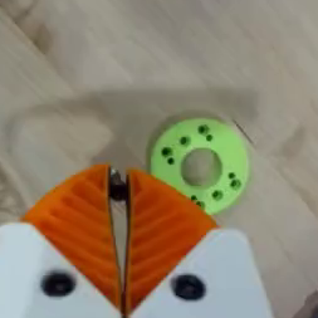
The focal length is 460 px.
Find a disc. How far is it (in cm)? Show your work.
Location: (199, 166)
Edge pixels: (165, 131), (244, 187)
Apparent size = sqrt((244 - 165)^2 + (187 - 131)^2) = 97 px
Real size ≈ 8.8 cm
Distance = focal length * real size / apparent size = 460 * 8.8 / 97 = 41.7 cm
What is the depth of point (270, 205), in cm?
43.7
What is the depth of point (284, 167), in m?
0.433
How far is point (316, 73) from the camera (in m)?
0.423
